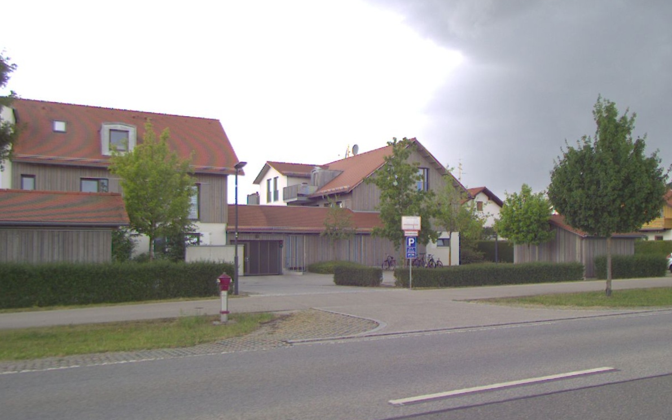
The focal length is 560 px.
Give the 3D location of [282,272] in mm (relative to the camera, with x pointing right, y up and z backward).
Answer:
(-3090, -3480, -32290)

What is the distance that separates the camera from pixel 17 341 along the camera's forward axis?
413 inches

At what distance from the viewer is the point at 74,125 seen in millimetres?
33643

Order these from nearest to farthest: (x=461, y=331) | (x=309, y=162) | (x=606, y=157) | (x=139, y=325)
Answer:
1. (x=461, y=331)
2. (x=139, y=325)
3. (x=606, y=157)
4. (x=309, y=162)

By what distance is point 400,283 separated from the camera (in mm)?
21871

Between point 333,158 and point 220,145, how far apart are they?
71.8 ft

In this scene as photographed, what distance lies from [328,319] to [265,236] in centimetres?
2457

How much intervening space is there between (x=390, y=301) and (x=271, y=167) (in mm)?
40310

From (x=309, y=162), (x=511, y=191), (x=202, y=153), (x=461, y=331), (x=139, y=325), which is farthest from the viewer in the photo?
(x=309, y=162)

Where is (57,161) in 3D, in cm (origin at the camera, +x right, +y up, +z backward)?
(-1467, 244, -3018)

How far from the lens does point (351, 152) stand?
54.2 m

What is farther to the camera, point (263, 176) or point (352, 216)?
point (263, 176)

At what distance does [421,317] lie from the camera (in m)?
11.5

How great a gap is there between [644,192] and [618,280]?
6839 millimetres

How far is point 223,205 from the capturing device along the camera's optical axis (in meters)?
34.6

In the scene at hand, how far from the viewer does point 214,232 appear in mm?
34421

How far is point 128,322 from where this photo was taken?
12630mm

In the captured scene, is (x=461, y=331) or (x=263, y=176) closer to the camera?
(x=461, y=331)

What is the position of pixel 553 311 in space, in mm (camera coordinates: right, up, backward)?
(4823, -2176, -12033)

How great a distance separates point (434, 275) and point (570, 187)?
6606mm

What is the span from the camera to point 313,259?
3603 centimetres

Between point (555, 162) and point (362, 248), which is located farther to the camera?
point (362, 248)

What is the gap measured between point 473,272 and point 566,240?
9040 mm
